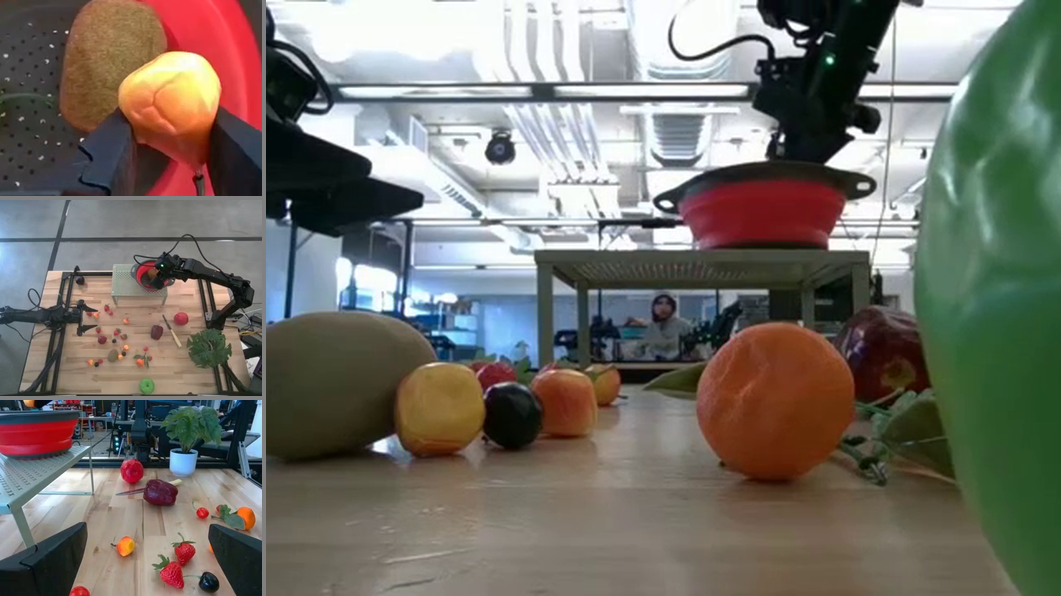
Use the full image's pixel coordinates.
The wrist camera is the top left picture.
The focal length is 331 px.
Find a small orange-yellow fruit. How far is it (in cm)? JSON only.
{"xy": [170, 105], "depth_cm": 8.8}
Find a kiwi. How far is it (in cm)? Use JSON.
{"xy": [109, 52], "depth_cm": 14.8}
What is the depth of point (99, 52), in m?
0.148
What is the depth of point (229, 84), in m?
0.168
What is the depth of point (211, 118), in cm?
9.1
